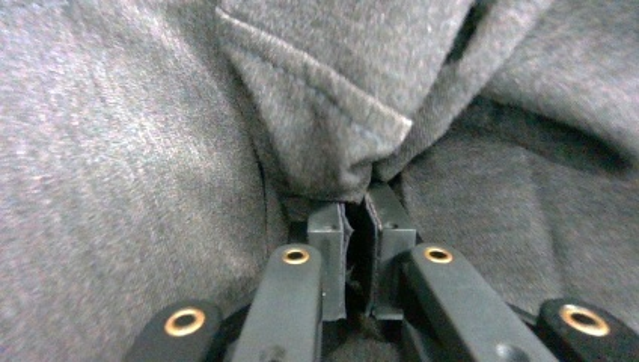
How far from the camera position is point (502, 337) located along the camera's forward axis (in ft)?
0.16

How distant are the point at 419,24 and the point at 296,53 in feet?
0.10

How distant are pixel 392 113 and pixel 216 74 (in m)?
0.07

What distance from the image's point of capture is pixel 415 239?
0.259ft

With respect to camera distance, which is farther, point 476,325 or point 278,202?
point 278,202

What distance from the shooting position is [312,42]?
81 mm

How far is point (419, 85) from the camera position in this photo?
0.08m

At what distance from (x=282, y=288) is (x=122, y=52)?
101mm

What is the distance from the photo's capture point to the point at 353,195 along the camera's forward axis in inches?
3.63

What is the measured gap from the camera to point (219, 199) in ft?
0.38

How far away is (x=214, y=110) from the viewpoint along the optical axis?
4.76 inches

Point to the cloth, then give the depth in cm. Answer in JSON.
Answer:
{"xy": [324, 113], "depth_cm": 8.5}

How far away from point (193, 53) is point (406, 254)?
0.10 m

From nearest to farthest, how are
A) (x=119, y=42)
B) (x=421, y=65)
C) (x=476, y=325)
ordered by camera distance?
(x=476, y=325) → (x=421, y=65) → (x=119, y=42)

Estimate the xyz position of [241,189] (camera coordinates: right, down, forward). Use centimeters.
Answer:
(-2.5, 0.3, 10.5)

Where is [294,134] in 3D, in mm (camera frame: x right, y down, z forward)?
(-7, -13, 89)

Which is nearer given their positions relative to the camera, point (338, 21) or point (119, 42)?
point (338, 21)

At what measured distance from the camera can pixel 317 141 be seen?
88mm
